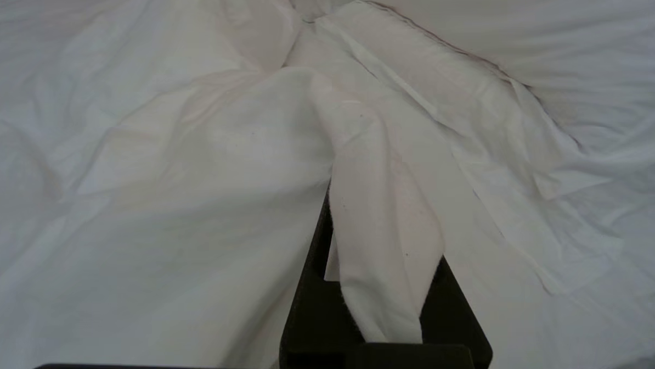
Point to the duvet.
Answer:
(384,228)

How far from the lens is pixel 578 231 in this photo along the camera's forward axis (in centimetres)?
41.9

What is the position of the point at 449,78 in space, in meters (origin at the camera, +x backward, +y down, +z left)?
(-0.628, -0.187, -0.213)

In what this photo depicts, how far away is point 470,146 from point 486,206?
118 mm

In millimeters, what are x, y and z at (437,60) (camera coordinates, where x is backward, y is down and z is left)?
(-668, -233, -205)

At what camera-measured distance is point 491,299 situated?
388mm

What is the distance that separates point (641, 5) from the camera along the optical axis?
0.390 m

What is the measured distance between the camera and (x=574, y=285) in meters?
0.395

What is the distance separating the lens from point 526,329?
0.368 m

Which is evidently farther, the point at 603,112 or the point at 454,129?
the point at 454,129

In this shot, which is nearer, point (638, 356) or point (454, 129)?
point (638, 356)

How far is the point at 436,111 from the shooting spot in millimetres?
622

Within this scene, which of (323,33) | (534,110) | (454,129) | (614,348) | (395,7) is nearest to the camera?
(614,348)

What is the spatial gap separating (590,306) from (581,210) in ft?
0.361

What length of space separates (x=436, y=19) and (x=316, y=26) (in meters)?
0.395

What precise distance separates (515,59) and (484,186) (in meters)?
0.207

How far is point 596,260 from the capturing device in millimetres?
407

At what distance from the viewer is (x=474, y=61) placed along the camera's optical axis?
62.8cm
